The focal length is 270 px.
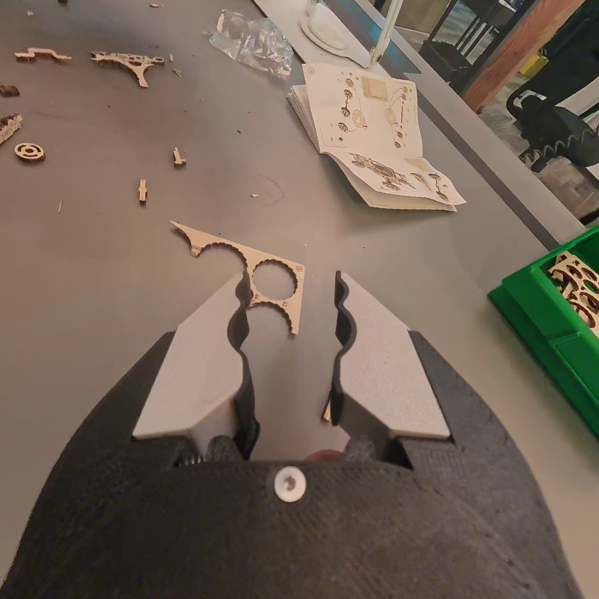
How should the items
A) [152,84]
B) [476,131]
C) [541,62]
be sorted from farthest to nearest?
1. [541,62]
2. [476,131]
3. [152,84]

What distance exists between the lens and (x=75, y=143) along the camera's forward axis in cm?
17.2

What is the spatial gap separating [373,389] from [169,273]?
137mm

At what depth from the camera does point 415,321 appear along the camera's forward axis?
0.221m

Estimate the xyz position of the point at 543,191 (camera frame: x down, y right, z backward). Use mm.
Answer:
(-187, 424, -473)

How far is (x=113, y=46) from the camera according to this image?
225 millimetres

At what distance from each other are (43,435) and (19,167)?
0.497 feet

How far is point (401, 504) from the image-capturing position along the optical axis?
0.047 m

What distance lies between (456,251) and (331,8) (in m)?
0.507

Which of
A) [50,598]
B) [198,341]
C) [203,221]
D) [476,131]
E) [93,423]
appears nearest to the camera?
[50,598]

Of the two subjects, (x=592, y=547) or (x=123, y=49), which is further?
(x=123, y=49)

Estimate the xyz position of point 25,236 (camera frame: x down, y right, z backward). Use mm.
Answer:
(-33, -145, -138)

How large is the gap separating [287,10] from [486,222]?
1.357 feet

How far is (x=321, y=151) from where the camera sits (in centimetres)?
26.9

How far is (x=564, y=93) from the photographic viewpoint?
1483 mm

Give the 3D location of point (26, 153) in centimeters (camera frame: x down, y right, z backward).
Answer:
(-8.6, -16.0, -15.3)

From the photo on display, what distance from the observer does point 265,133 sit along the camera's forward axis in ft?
0.829

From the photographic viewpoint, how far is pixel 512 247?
340mm

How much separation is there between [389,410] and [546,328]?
247mm

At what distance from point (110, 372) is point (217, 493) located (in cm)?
11.1

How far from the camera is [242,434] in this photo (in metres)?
0.137

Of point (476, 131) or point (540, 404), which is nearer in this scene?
point (540, 404)

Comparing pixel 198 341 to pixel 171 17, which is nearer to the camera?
pixel 198 341
